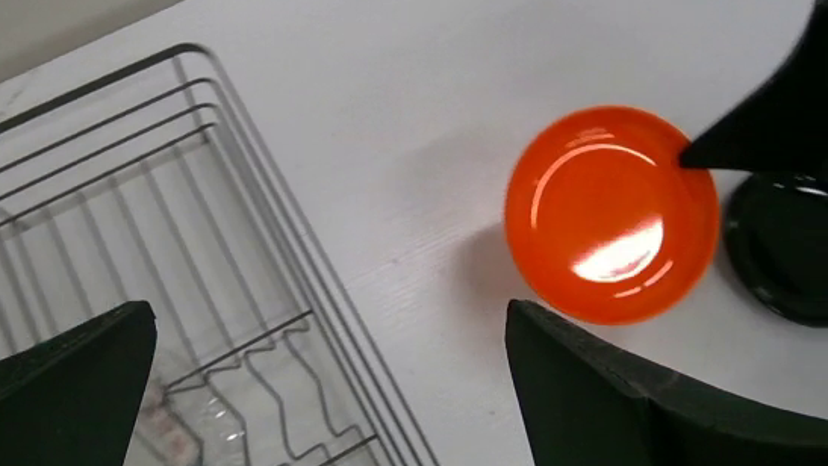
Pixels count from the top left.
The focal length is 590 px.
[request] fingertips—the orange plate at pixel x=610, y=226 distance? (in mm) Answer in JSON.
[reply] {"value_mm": 332}
